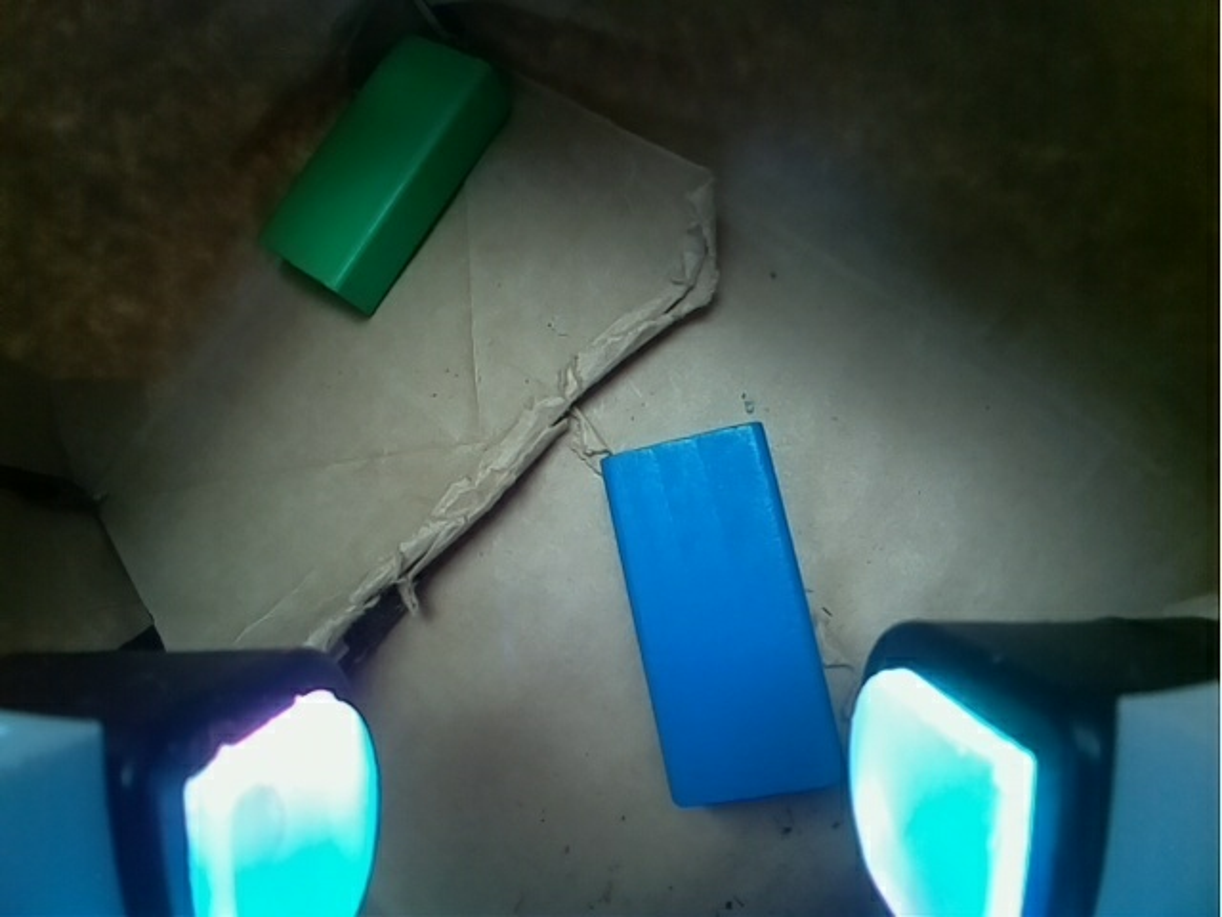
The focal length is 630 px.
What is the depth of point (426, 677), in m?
0.128
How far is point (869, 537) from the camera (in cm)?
11.4
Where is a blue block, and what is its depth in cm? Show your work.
Position in the image: (697, 514)
Endpoints: (685, 440), (761, 794)
Size in the image = √((761 - 685)² + (794 - 440)²) = 362 px
Real size ≈ 5.9 cm
Distance from the camera = focal length · real size / size in the image = 630 · 5.9 / 362 = 10.3 cm
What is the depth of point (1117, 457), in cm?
10.4
